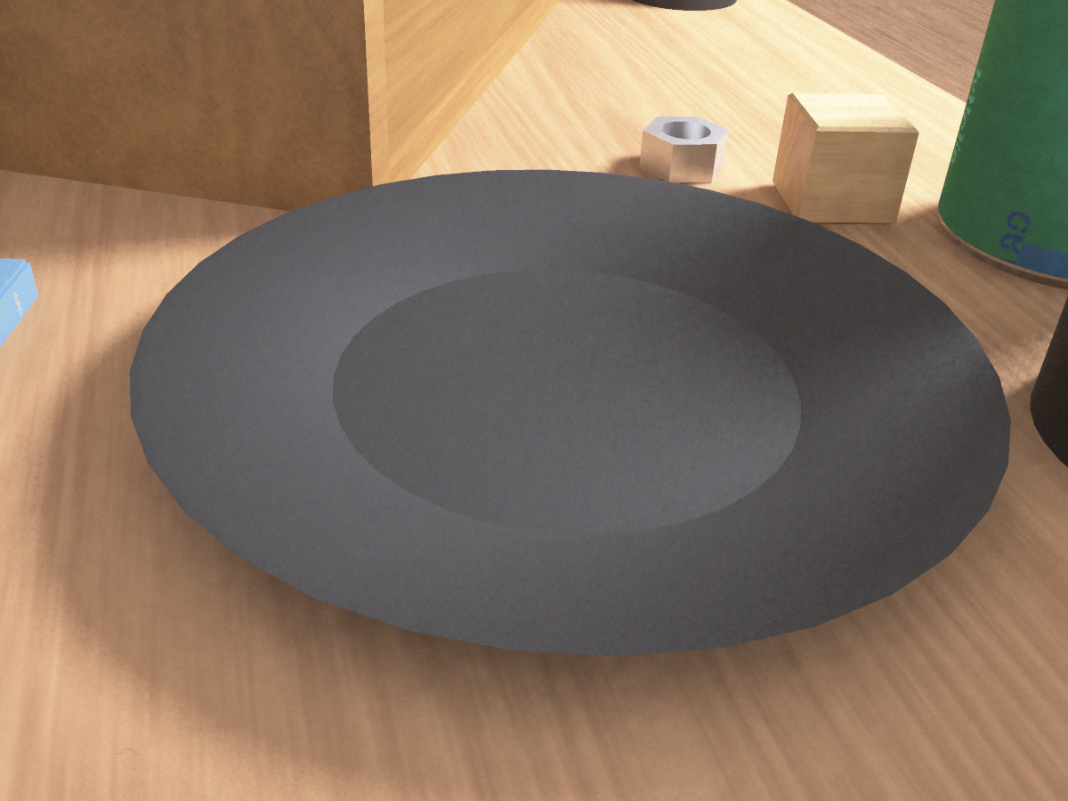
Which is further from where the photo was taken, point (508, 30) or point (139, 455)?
point (508, 30)

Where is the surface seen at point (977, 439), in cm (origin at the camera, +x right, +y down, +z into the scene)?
(9.0, 0.8, 21.6)

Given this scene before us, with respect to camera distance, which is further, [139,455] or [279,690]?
[139,455]

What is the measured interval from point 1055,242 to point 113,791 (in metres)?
0.268

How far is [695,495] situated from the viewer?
21.5 centimetres

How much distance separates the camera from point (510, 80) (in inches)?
17.12

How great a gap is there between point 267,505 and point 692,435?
0.303 feet

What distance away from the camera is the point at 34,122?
329mm

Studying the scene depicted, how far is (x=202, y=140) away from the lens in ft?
1.045

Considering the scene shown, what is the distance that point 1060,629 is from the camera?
7.64 inches

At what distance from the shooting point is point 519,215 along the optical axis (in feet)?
0.994

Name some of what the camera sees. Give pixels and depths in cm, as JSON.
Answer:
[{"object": "block", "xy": [844, 157], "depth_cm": 32.0}, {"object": "nut", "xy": [683, 153], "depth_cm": 34.9}]

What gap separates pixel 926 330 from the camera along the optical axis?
0.252 m

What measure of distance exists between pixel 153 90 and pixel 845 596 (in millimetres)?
247

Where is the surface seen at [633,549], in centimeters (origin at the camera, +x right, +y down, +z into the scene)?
(1.8, 2.7, 19.6)

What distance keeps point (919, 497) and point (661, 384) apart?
0.067 meters

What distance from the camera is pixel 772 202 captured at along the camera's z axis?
34.5 cm

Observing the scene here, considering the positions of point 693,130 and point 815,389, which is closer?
point 815,389
